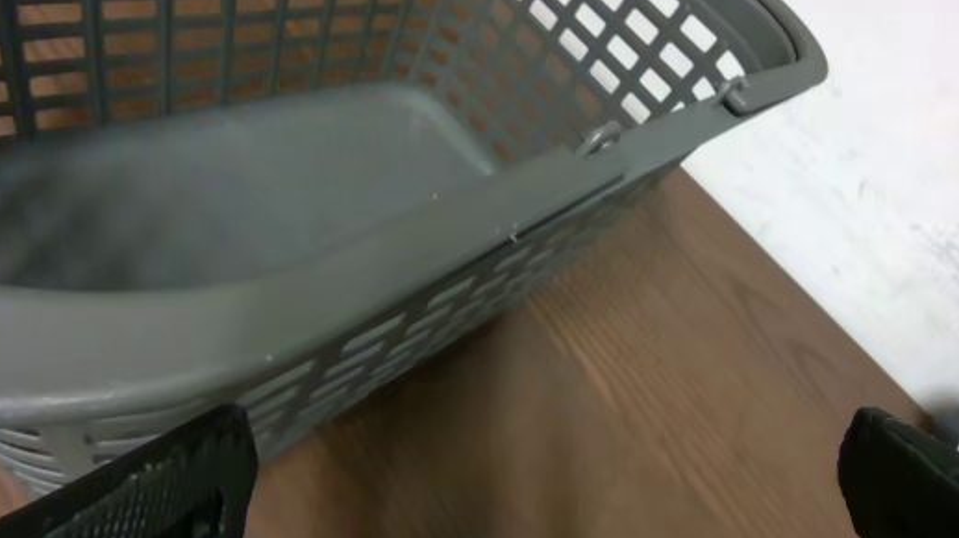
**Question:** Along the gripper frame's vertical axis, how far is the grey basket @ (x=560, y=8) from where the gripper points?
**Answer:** Up 2.3 cm

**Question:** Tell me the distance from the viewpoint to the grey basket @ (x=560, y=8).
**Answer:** 44.3 cm

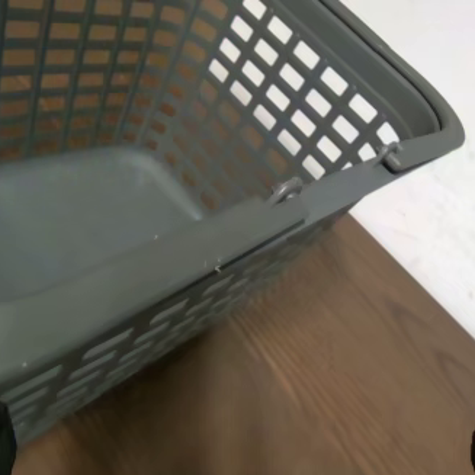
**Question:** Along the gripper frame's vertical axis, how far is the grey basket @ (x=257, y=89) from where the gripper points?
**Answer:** Up 2.4 cm

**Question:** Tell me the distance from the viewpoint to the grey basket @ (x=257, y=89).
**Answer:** 43.5 cm

